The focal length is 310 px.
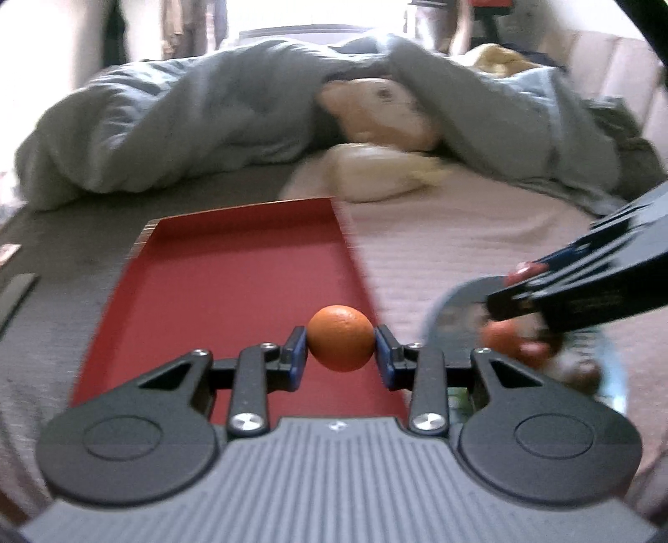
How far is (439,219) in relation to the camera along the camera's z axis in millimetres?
405

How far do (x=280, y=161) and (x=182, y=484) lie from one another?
57.1 centimetres

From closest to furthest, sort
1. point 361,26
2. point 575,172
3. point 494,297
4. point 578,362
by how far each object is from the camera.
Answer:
1. point 494,297
2. point 578,362
3. point 575,172
4. point 361,26

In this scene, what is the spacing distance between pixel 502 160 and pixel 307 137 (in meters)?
0.39

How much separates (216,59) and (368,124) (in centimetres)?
33.4

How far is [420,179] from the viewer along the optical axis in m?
0.45

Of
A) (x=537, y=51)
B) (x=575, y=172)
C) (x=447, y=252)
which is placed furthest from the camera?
(x=537, y=51)

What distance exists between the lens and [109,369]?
19.9cm

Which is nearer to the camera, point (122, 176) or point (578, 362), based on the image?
point (578, 362)

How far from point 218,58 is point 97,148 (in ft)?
0.98

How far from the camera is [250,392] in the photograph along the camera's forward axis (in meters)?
0.07

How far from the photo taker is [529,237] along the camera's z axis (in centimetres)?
38.1

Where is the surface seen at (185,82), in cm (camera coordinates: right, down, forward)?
(-26.0, -29.6, 42.1)

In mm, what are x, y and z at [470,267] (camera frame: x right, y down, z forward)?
(149, 12, 330)

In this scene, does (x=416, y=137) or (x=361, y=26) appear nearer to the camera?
(x=416, y=137)

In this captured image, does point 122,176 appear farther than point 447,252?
Yes

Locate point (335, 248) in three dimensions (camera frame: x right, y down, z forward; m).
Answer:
(-0.003, -0.009, 0.344)

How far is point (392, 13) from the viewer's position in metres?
1.80

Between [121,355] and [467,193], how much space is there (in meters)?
0.52

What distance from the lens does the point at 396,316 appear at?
0.27 metres

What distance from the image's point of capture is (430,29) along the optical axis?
1567mm

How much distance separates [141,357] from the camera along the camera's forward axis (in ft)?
0.72

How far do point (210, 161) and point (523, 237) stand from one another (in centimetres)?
53.0
